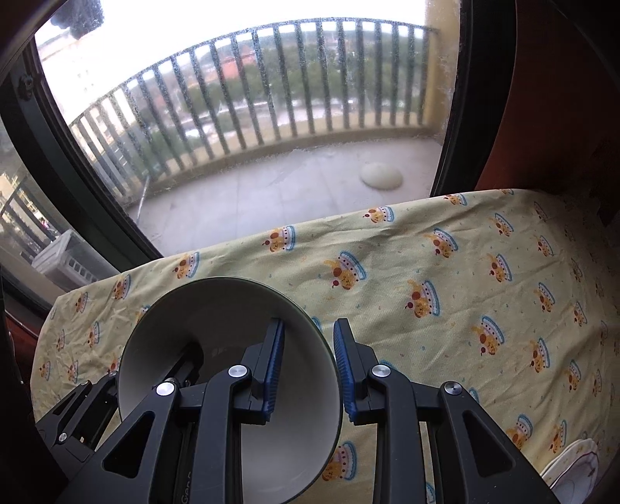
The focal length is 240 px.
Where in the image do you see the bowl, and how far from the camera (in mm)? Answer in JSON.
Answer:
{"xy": [217, 314], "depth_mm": 127}

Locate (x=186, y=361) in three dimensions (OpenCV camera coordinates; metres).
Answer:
(-0.075, 0.059, 0.126)

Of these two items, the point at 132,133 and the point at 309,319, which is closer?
the point at 309,319

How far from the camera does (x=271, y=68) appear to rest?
259mm

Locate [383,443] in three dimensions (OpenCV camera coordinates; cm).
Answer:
(2.1, 5.0, 5.2)

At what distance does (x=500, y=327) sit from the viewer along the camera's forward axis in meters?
0.179

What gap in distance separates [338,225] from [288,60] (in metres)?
0.263

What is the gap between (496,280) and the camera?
0.206m

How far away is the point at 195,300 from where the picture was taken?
125 mm

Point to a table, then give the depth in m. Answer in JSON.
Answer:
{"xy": [465, 271], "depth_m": 0.217}

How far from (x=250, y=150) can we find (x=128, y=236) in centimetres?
34.2

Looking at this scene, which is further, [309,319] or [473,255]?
[473,255]

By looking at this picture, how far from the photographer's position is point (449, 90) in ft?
0.972

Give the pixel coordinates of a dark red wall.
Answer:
(562, 97)

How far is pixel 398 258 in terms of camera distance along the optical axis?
23.4 cm

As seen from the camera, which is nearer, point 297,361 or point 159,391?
point 159,391

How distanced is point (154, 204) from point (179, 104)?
225 millimetres

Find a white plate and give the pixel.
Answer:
[573, 465]

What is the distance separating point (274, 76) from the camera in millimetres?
272

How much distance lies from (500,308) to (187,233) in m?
0.588

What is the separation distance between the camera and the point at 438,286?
213mm
